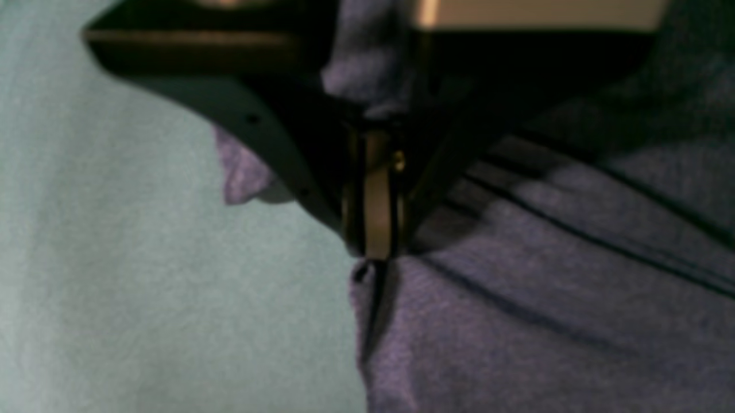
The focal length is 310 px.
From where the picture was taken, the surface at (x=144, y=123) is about 13.9 cm away.
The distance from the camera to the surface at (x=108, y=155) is 14.2 cm.
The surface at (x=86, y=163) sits 14.4 cm from the camera.
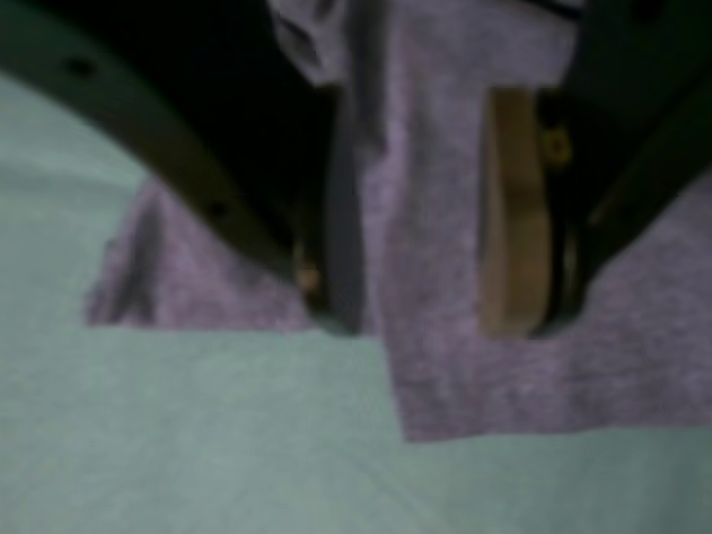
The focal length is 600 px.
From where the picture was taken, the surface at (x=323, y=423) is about 23.8 cm away.
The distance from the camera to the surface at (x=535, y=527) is 23.3 cm.
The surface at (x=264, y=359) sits 23.7 cm from the camera.
